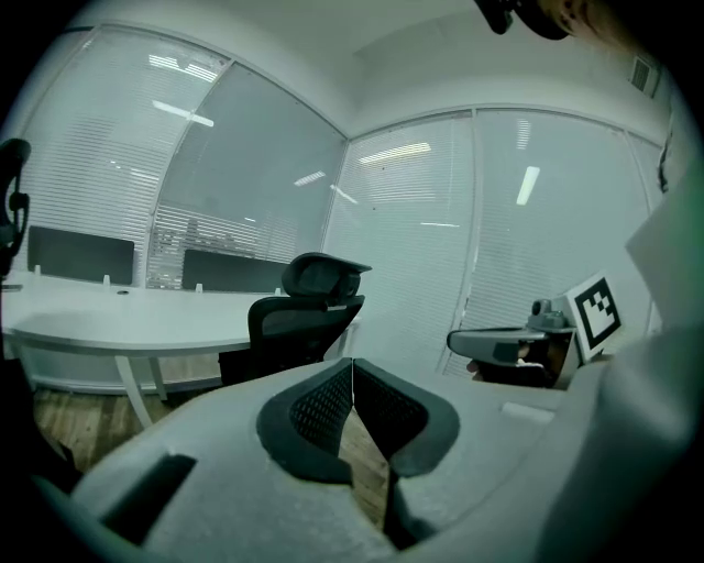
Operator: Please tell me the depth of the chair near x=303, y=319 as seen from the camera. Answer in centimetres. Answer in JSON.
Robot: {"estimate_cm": 54.1}
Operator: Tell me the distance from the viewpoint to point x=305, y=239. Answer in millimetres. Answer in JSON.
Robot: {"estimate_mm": 1353}
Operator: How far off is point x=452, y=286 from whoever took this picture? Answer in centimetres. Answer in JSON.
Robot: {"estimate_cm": 83.1}
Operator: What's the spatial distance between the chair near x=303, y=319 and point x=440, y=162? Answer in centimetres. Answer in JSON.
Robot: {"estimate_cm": 123.8}
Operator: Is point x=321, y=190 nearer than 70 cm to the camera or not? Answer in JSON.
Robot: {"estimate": false}
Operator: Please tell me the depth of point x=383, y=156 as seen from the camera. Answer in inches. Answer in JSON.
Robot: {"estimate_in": 46.3}
